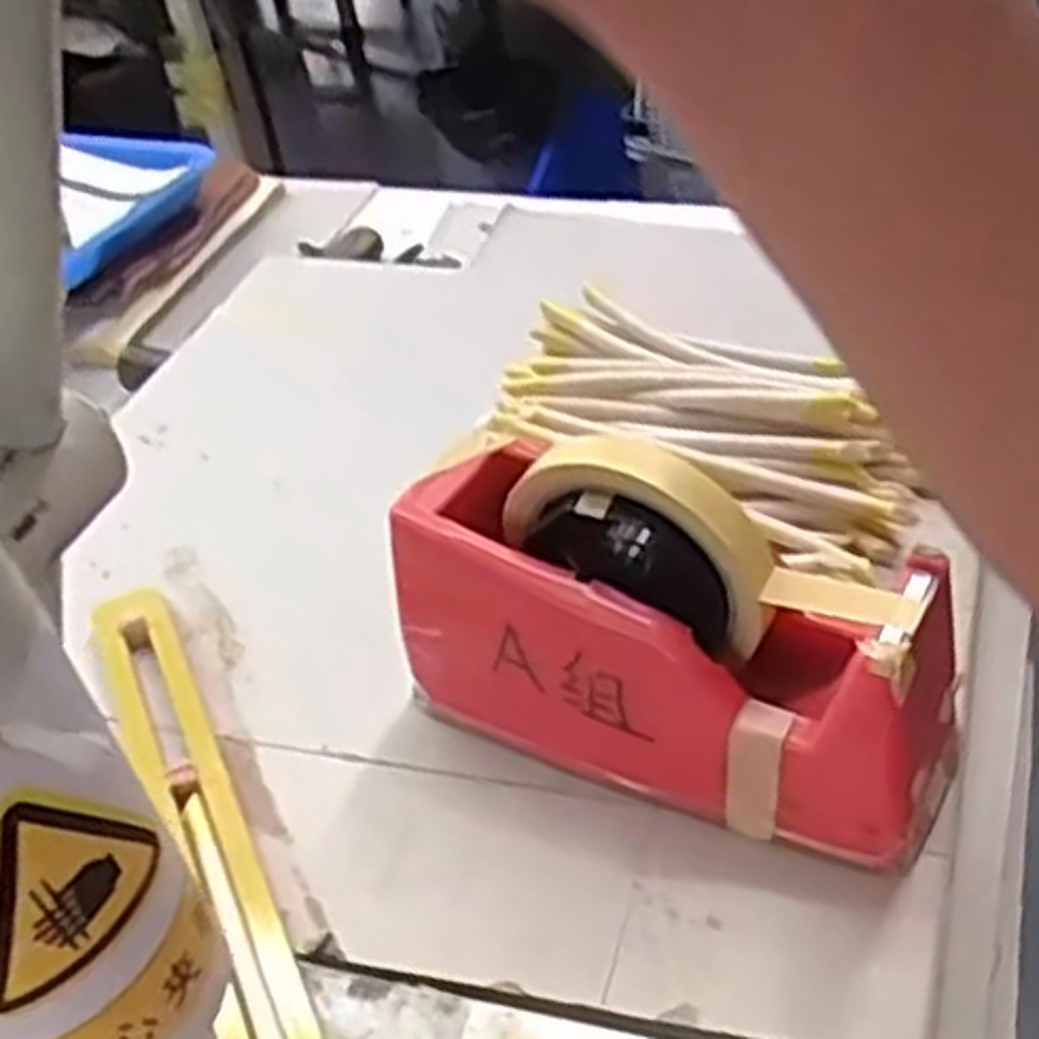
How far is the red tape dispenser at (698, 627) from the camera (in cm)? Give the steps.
Opposite edges: (388, 526), (958, 731)
True size: about 21.6 cm
Apparent size = sqrt((958 - 388)^2 + (731 - 526)^2) = 606 px
Focal length: about 1250 px
Depth = focal length * true size / apparent size = 1250 * 21.6 / 606 = 44.6 cm
